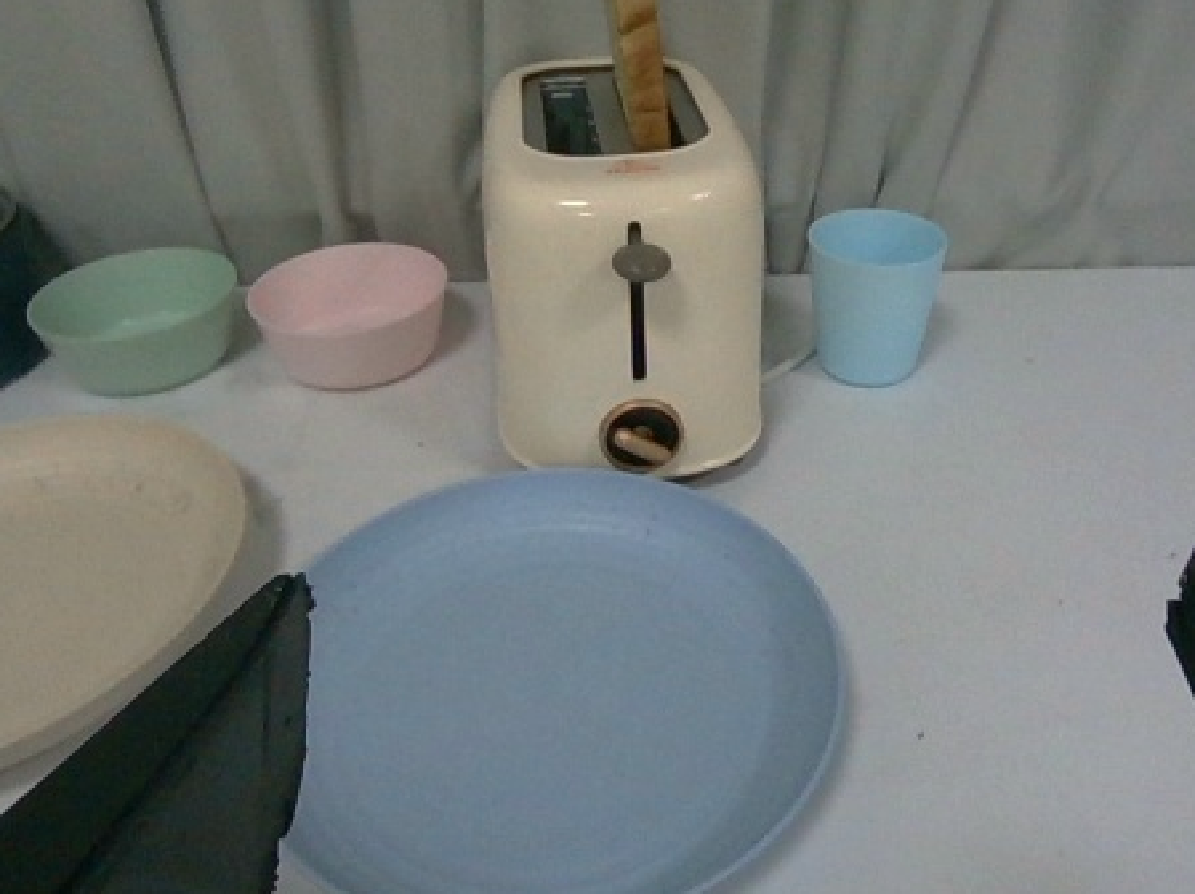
**Question:** Give your best guess for how wide the toaster at (626, 256) is. [centimeters] Just the number.
**Answer:** 12.6

**Question:** How much jaw opening does the light blue cup at (858, 331) require, in centimeters? Just the number.
**Answer:** 6.6

**Question:** Quick question, how long is the light blue cup at (858, 331), in centimeters? Just the number.
**Answer:** 10.6

